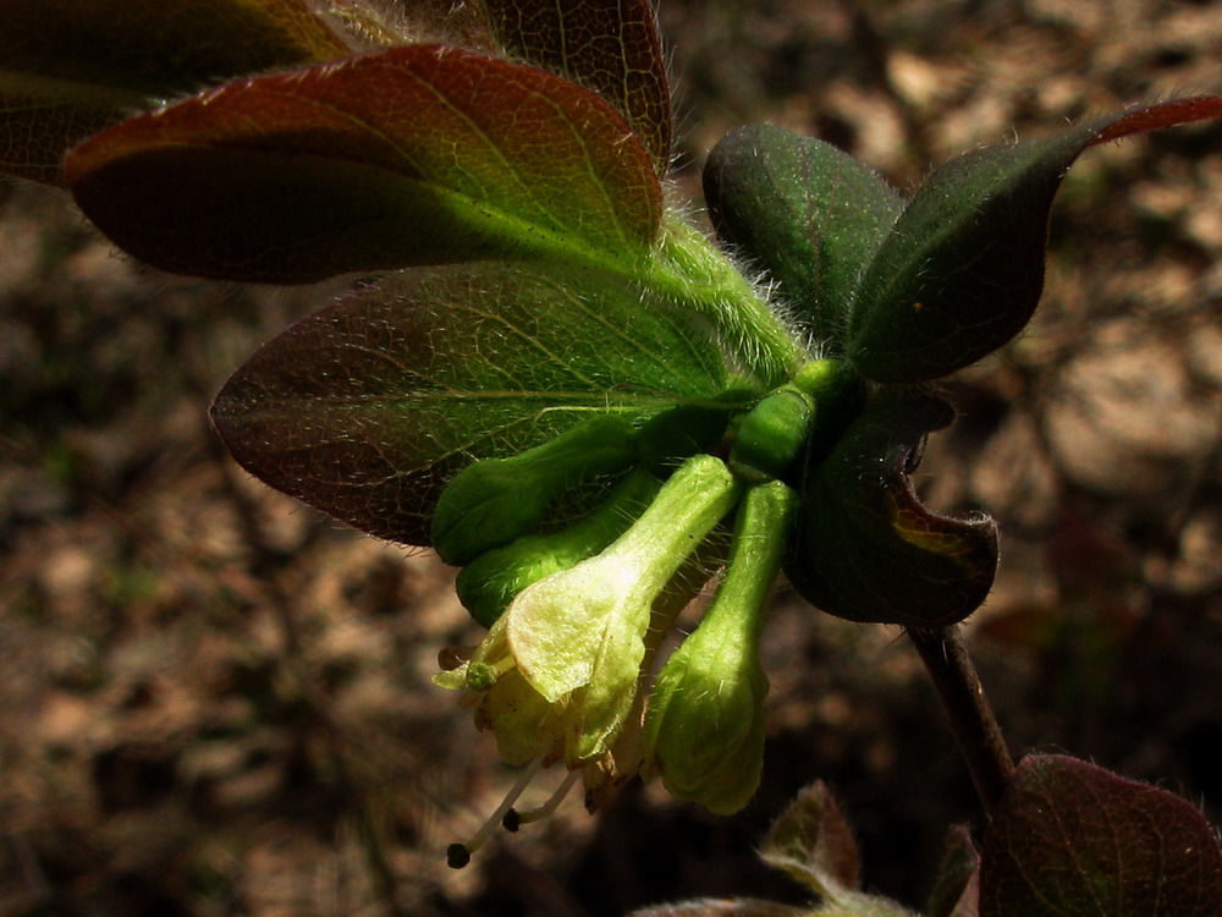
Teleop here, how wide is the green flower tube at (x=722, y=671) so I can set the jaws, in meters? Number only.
0.004
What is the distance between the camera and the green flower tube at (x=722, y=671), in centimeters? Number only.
8.1
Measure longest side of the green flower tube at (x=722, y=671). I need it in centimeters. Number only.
1.4
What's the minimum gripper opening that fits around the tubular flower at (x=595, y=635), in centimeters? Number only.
0.6
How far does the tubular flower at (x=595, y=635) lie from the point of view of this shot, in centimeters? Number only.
8.0
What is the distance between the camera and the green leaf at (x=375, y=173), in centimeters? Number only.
7.9
